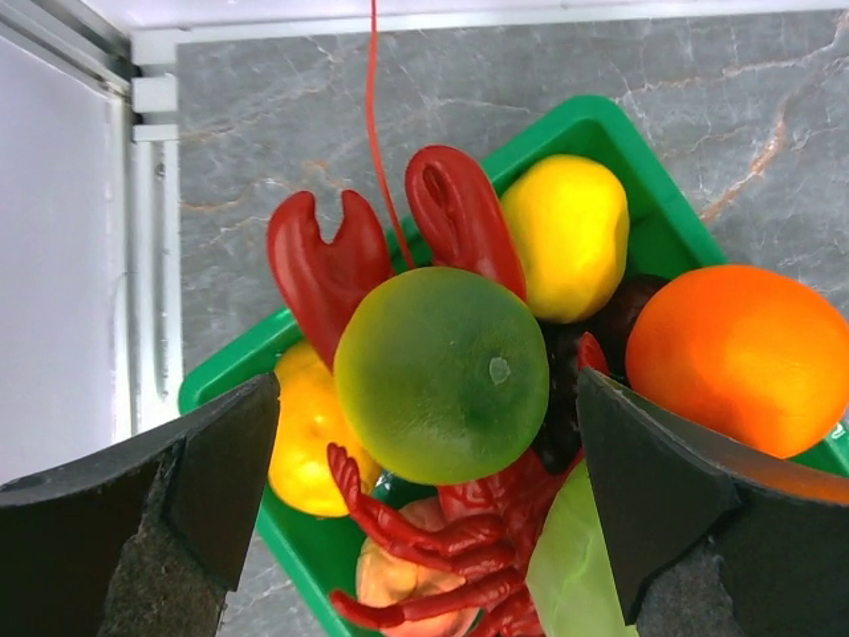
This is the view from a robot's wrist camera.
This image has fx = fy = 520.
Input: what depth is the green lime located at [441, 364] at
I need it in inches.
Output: ~6.0 inches
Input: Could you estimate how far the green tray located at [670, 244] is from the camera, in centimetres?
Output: ~23.8 centimetres
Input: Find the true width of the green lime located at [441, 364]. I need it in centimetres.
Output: ~6.9 centimetres
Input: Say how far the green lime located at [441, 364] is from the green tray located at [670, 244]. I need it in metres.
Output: ~0.145 metres
